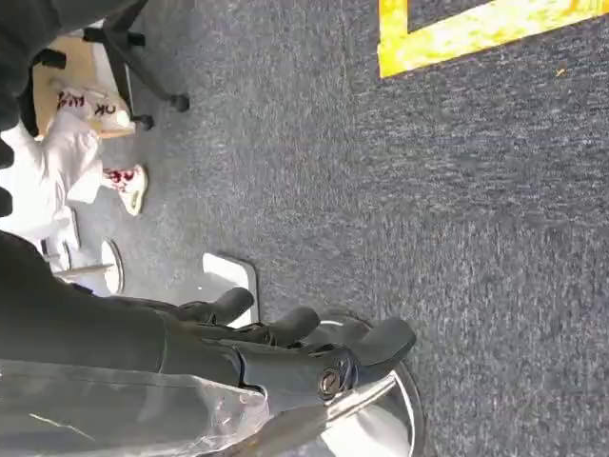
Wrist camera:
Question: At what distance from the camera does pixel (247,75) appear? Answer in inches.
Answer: It's about 44.1 inches away.

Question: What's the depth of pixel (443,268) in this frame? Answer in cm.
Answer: It's about 74.0 centimetres away.

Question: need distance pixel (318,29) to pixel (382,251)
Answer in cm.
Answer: Somewhere around 49.5 centimetres.

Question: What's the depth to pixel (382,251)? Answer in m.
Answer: 0.846 metres.

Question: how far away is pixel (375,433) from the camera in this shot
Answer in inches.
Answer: Somewhere near 35.6 inches.

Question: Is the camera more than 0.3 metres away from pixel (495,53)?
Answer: Yes

